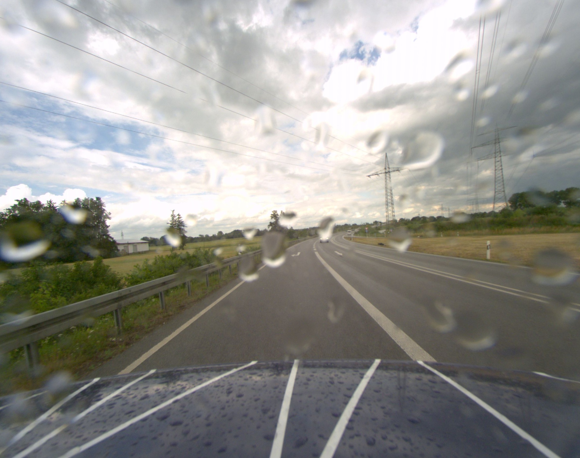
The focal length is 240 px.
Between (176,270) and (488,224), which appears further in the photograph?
(488,224)

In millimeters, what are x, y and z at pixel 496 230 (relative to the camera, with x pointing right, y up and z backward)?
(50310, -261, -56568)

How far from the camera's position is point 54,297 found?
21.0ft

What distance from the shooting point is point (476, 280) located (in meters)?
7.77

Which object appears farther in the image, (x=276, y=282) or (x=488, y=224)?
(x=488, y=224)

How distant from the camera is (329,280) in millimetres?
8707

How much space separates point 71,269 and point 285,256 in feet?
46.9

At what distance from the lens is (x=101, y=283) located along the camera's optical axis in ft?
25.7

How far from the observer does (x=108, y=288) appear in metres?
7.54

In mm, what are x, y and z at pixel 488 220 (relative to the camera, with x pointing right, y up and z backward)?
(53419, 2395, -62604)

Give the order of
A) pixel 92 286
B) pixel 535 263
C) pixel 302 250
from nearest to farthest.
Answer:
pixel 92 286 → pixel 535 263 → pixel 302 250

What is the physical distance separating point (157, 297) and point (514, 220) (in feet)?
258

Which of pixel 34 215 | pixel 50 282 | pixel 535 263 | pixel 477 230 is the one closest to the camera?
pixel 50 282

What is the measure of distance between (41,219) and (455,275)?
11545cm

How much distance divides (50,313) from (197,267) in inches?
231

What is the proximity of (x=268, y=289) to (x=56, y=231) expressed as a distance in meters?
107

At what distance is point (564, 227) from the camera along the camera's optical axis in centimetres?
4845

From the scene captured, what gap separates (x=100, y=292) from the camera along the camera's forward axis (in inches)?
292

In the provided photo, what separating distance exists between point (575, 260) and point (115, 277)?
1988cm

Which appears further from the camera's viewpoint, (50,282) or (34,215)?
(34,215)

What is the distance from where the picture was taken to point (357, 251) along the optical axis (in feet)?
76.4

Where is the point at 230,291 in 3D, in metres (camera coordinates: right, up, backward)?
(-1.90, -1.99, -7.66)

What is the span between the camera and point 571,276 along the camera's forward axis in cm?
799
